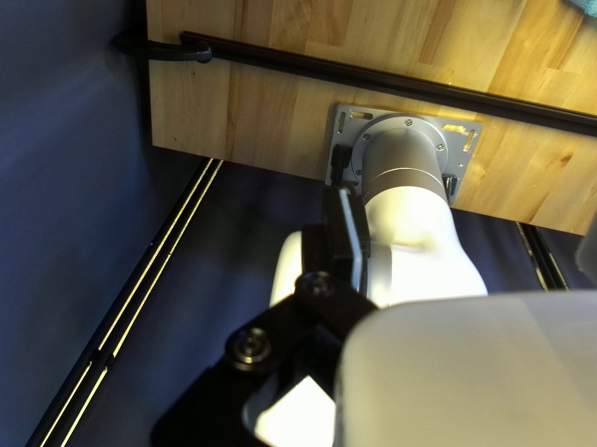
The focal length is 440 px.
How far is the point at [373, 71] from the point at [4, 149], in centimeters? 39.4
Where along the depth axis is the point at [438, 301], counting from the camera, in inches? 3.2
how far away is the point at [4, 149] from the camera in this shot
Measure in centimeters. 37.9
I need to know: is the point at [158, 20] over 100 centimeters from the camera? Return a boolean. False
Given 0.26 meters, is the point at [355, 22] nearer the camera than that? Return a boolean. False
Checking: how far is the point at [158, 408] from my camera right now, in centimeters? 62.3
